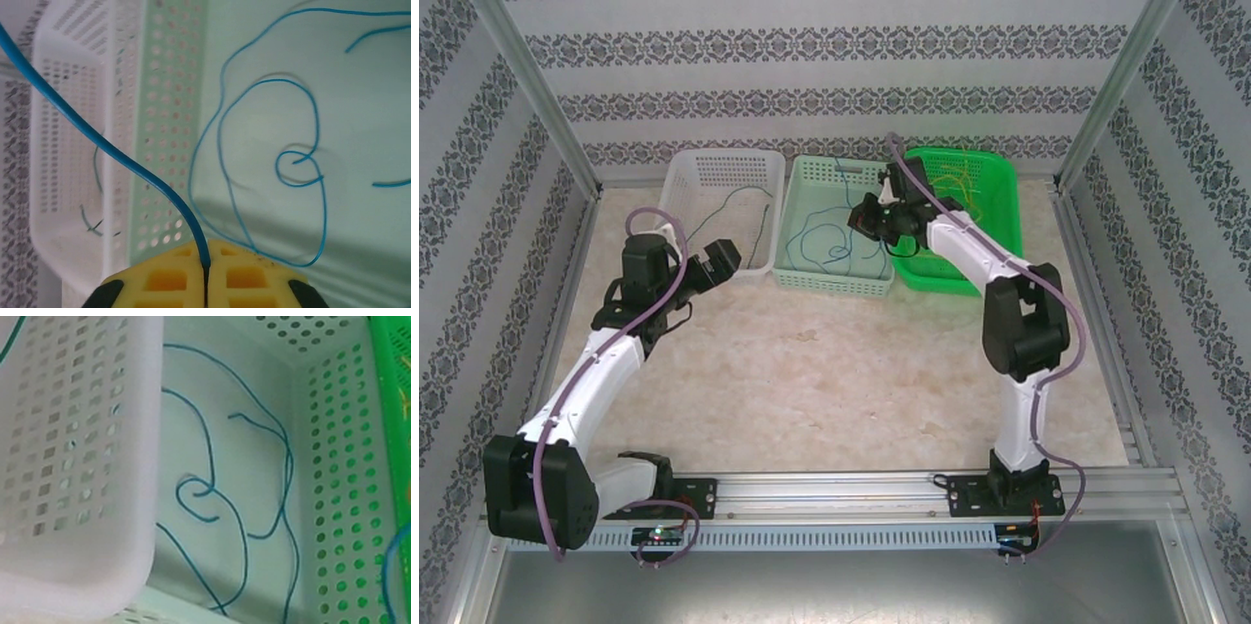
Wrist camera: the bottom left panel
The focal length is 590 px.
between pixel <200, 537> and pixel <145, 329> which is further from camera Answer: pixel <200, 537>
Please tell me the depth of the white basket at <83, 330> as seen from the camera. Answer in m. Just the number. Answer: 0.317
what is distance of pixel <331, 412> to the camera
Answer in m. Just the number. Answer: 0.540
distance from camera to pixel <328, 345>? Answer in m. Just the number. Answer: 0.572
